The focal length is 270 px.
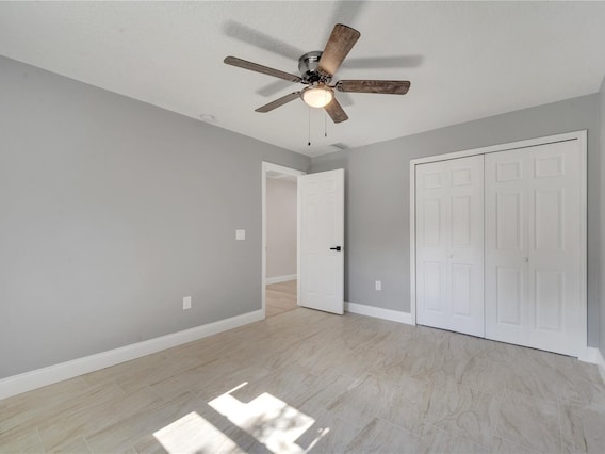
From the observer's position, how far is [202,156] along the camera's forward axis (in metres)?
3.24

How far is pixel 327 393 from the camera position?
204 cm

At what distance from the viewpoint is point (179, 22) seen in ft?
5.67

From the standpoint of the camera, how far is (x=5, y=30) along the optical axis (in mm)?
1852

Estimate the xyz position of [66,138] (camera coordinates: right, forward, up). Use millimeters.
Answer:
(-1946, 2372, 739)

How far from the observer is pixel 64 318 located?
7.70 ft

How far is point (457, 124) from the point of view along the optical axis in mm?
3121

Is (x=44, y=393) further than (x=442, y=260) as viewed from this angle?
No

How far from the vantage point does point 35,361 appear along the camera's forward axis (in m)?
2.23

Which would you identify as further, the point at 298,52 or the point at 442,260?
the point at 442,260

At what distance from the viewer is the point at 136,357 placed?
8.83ft

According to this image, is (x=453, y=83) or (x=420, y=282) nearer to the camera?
(x=453, y=83)

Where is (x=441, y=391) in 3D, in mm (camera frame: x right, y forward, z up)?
(1067, 2013, -1256)

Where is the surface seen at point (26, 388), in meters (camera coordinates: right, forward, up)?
(-2.07, 2.17, -1.22)

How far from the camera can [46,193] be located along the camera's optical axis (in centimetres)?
229

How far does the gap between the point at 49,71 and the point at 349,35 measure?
2.44 m

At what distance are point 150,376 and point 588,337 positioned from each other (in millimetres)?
3931

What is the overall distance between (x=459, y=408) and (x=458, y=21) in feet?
8.28

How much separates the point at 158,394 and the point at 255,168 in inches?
106

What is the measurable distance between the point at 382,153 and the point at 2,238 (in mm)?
3874

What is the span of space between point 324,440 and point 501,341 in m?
2.39

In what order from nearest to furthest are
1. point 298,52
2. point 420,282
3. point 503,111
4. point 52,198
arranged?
point 298,52, point 52,198, point 503,111, point 420,282

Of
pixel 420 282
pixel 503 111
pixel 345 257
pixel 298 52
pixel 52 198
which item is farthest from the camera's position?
pixel 345 257
